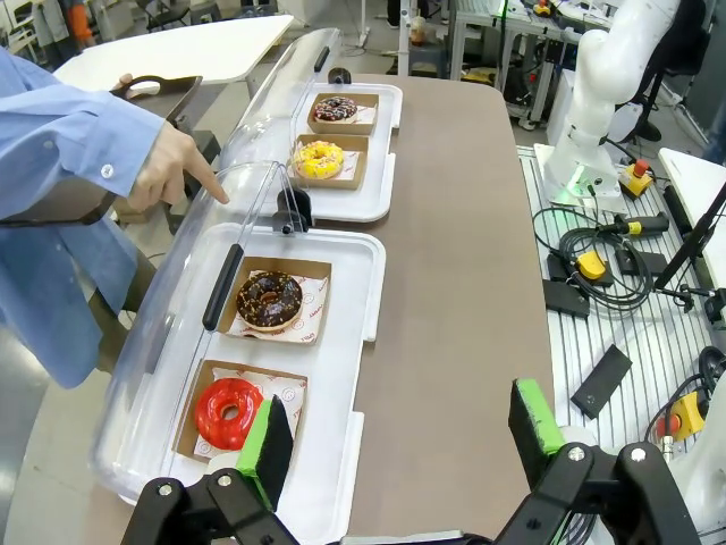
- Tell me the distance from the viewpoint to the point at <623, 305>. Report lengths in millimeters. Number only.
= 715
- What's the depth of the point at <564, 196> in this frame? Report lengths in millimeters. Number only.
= 908
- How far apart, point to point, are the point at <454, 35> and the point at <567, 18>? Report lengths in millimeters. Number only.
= 670
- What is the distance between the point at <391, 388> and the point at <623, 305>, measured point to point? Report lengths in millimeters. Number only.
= 536
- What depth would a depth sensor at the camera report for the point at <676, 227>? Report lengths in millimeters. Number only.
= 845
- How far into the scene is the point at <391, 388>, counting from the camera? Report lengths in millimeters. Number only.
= 514
